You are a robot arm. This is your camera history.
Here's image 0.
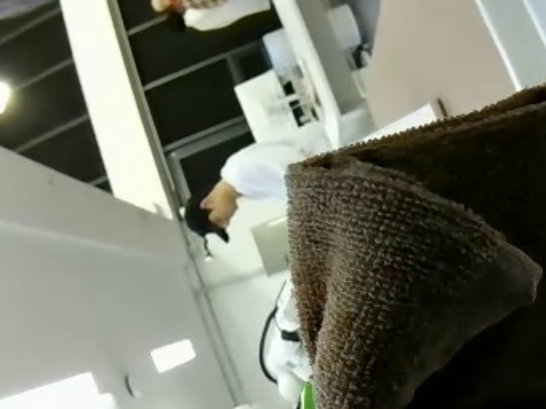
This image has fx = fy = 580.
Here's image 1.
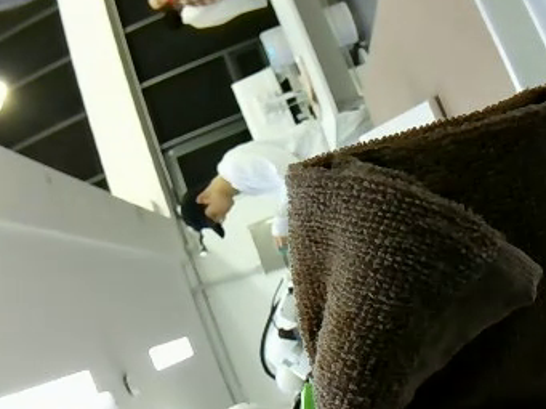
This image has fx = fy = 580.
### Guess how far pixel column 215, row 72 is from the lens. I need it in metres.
Around 6.66m.

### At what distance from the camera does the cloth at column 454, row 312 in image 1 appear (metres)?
Roughly 0.11m from the viewpoint.

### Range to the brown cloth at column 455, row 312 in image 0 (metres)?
About 0.11m from the camera.

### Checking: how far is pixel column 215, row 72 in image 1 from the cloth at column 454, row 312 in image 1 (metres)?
Close to 6.76m.

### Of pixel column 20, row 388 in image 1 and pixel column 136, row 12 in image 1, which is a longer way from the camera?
Pixel column 136, row 12 in image 1 is deeper.

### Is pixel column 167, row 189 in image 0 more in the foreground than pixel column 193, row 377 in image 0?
nope

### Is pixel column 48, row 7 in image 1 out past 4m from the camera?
yep

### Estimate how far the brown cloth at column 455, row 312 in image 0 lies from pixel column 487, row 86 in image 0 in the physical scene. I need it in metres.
0.42m or so.

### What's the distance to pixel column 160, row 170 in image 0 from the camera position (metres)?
Looks like 6.36m.

